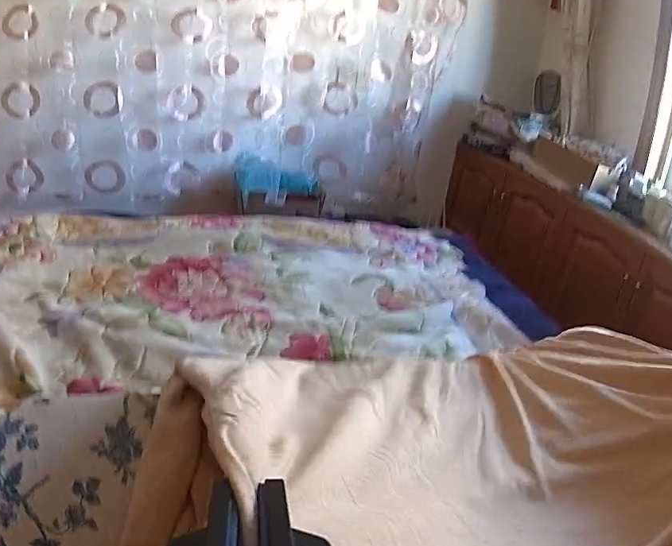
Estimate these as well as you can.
> Given 170 centimetres, is the spot at pixel (355, 206) nearer the camera than that?
No
> Okay, the spot at pixel (413, 222) versus the spot at pixel (159, 136): which one's closer to the camera?
The spot at pixel (159, 136) is closer.
> camera to the spot at pixel (292, 303) distance pls
Depth: 101 centimetres.
> I want to know how far the spot at pixel (123, 166) is from the camera.
Close to 177 centimetres.
> Who is nearer to the camera, the spot at pixel (486, 296) or the spot at pixel (233, 35)?
The nearer one is the spot at pixel (486, 296).
